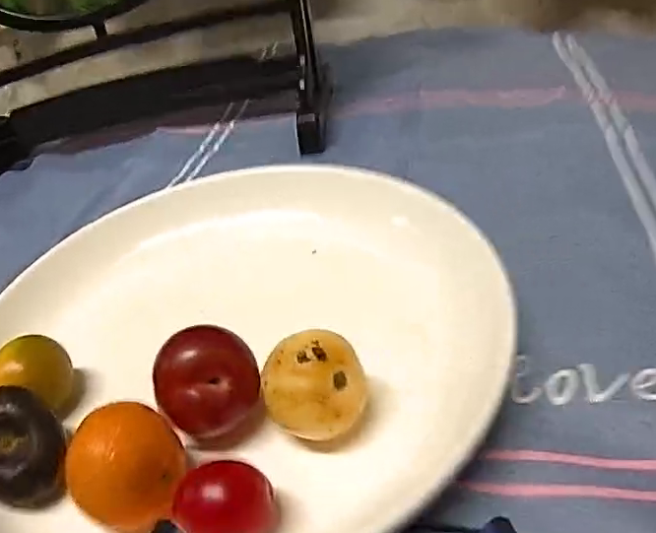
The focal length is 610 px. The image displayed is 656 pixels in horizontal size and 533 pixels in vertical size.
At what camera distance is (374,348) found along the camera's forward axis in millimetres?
252

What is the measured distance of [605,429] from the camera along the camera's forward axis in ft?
0.65

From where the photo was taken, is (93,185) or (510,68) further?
(510,68)

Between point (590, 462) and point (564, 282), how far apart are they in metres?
0.10

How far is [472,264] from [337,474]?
0.347 feet

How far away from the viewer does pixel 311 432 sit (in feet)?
0.67

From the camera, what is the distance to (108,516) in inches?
7.06

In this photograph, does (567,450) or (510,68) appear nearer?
(567,450)

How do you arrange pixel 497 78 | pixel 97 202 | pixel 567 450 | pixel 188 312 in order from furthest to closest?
pixel 497 78 → pixel 97 202 → pixel 188 312 → pixel 567 450

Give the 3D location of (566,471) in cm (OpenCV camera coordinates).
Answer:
(8.3, 6.8, 18.9)

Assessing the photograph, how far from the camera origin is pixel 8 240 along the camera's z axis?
1.339ft

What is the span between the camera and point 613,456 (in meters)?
0.19

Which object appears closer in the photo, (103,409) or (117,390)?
(103,409)

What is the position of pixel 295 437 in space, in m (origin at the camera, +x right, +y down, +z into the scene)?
(-0.013, 0.064, 0.221)

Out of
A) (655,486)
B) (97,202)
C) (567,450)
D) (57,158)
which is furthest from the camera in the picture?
(57,158)

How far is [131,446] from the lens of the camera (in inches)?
7.11

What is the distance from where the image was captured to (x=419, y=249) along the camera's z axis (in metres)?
0.28

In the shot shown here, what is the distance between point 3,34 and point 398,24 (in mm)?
872

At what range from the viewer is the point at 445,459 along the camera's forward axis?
17.1 centimetres

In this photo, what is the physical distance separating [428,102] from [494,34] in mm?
188

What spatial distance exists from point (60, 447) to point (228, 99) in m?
0.36

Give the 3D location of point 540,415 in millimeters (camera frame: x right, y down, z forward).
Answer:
(80, 54, 212)

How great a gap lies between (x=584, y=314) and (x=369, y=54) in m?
0.42
